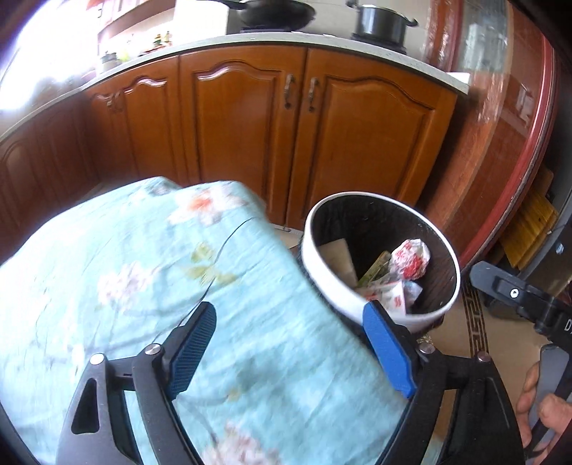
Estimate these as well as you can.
Depth estimate for the surface at (438, 179), please. Round it.
Roughly 62 cm from the viewpoint.
Less than 100 cm from the camera: is that where the surface at (295, 80) is? Return a boolean.
true
Checking: how far is the surface at (377, 255) from my camera right now? Round it.
Looks like 33 cm.
